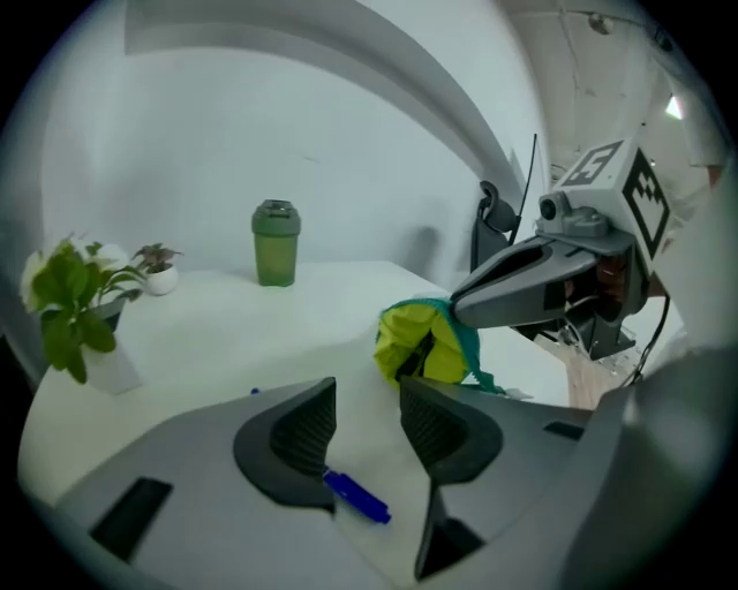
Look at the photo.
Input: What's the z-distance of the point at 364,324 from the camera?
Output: That's 10.5 in.
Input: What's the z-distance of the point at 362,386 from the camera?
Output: That's 6.5 in.
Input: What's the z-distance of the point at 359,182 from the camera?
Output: That's 20.1 in.
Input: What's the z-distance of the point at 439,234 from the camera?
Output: That's 34.5 in.
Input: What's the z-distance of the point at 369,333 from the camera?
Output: That's 9.8 in.
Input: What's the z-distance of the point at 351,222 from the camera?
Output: That's 22.3 in.
